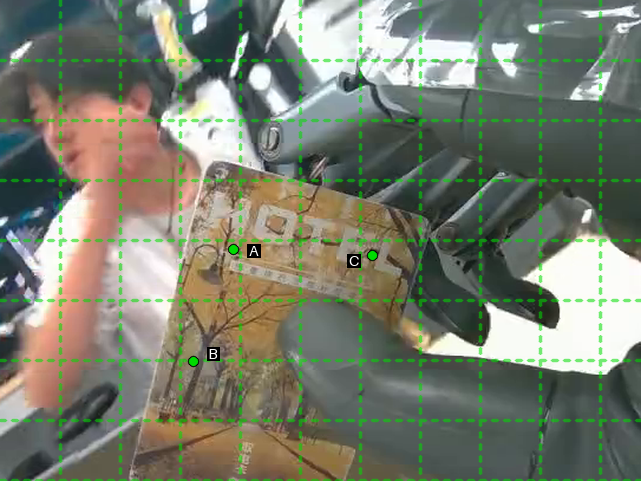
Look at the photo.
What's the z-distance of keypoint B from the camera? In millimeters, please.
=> 118
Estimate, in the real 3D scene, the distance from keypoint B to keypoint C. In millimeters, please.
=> 49
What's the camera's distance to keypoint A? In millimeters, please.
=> 119
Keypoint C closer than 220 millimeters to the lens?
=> Yes
